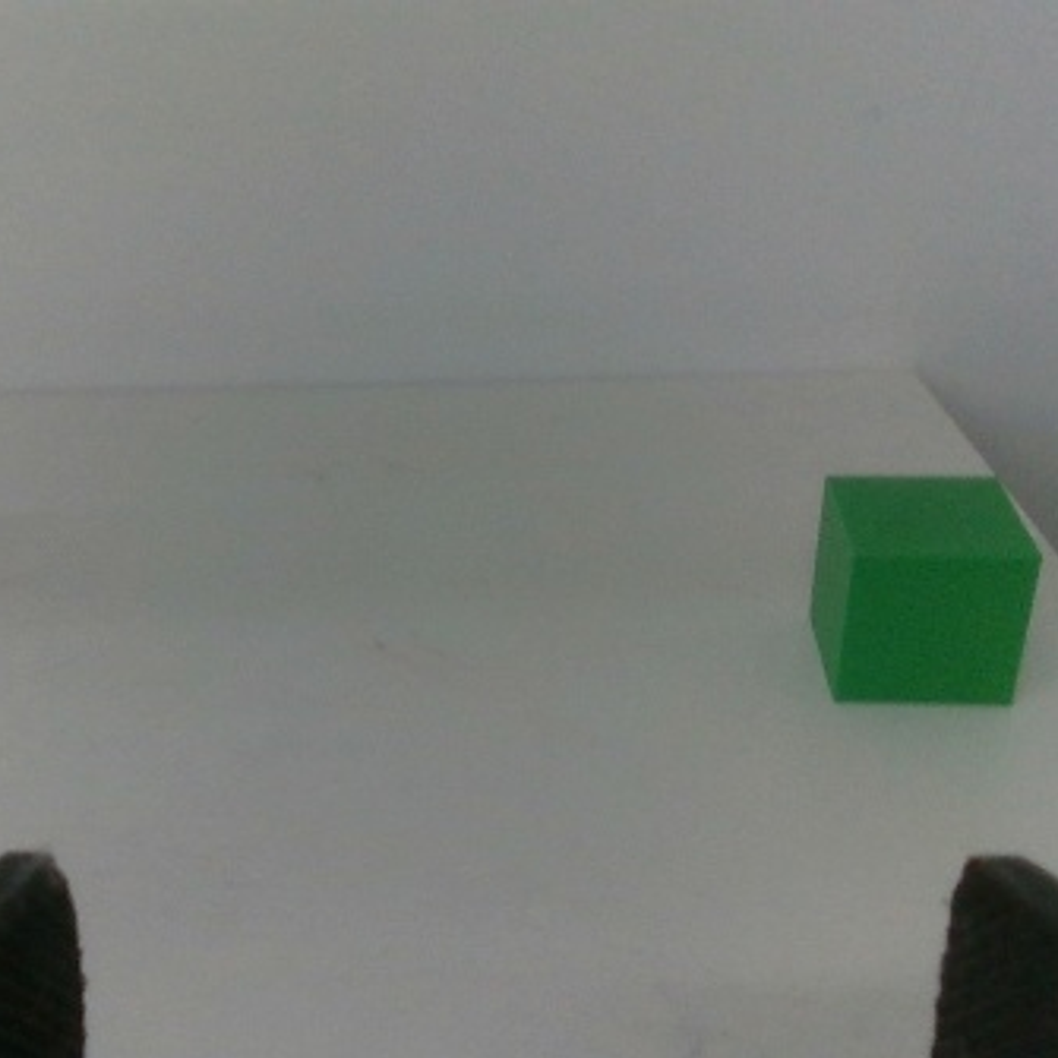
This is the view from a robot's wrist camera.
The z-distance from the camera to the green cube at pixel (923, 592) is 40 cm.
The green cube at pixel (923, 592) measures 6 cm across.
